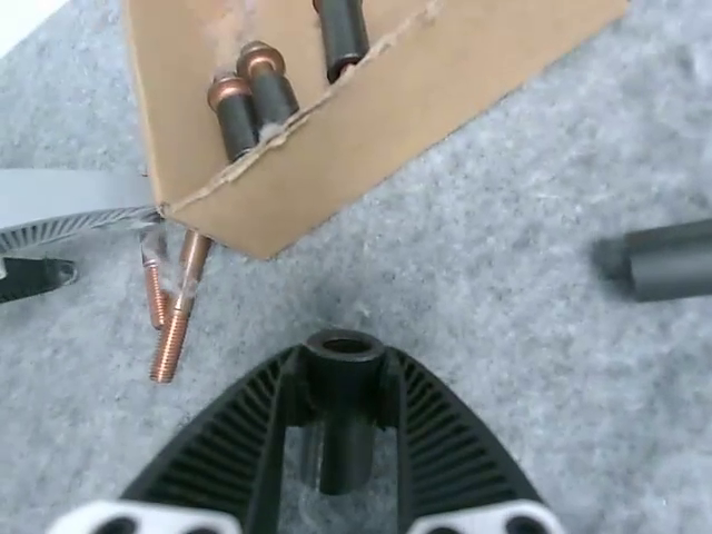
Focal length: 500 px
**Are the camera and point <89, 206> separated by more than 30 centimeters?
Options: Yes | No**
No

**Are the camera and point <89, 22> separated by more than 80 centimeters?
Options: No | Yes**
No

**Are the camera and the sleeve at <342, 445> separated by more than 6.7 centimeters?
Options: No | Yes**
Yes

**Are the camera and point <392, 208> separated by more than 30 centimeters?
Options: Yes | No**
No

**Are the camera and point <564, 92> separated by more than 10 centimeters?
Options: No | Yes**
Yes

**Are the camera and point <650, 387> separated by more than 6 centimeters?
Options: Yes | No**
Yes

